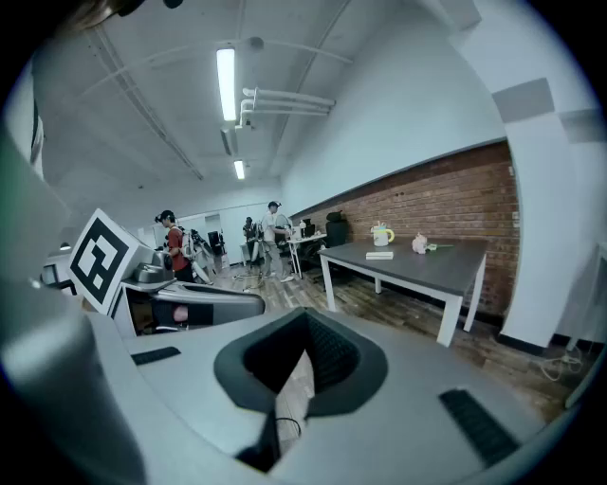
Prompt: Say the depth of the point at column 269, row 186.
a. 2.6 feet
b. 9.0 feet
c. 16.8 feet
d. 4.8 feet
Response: c. 16.8 feet

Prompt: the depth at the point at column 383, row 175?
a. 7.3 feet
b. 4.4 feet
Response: b. 4.4 feet

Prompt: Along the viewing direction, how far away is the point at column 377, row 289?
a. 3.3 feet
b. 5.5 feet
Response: b. 5.5 feet

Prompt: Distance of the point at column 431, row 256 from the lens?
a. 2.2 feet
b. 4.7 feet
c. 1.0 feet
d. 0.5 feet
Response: a. 2.2 feet

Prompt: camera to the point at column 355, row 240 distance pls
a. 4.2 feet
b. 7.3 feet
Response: b. 7.3 feet

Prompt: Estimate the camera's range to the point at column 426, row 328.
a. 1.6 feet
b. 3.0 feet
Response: b. 3.0 feet

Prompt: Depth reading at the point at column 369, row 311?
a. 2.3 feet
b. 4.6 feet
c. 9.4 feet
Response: b. 4.6 feet

